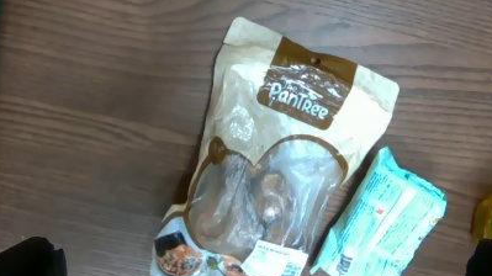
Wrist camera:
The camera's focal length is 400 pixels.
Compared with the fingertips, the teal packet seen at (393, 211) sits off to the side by 11.9 centimetres right.
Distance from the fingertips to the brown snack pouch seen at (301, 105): 25.0 centimetres.
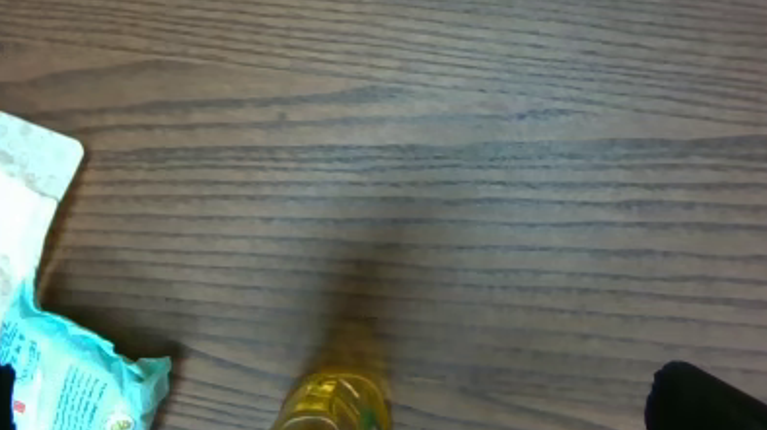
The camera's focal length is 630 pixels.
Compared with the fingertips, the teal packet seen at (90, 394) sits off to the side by 9.8 centimetres left.
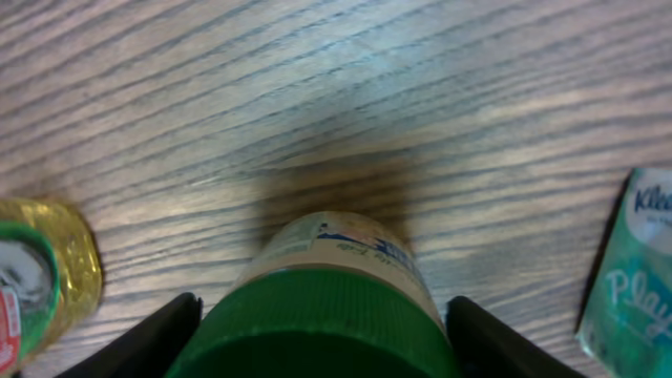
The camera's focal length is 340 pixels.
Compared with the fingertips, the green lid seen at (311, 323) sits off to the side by 0.3 centimetres left.
